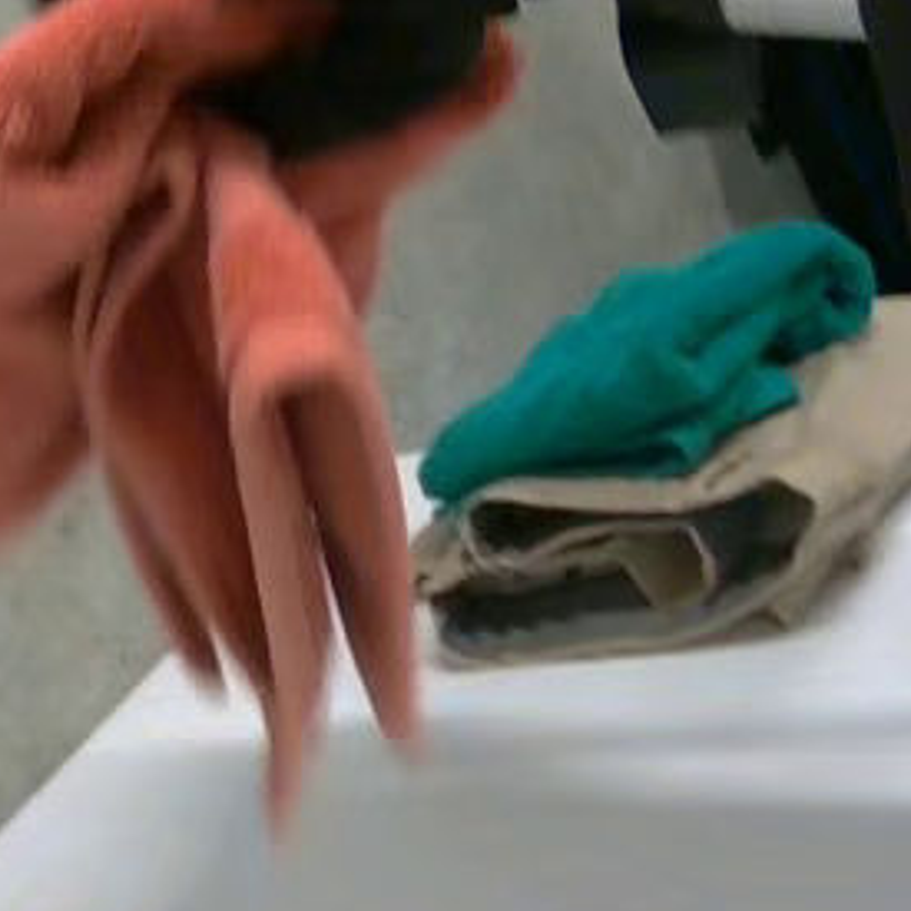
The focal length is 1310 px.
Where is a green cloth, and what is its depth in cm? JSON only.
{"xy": [680, 359], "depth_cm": 55.3}
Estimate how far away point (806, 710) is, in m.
0.47
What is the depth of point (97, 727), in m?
0.76
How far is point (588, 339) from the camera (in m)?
0.61
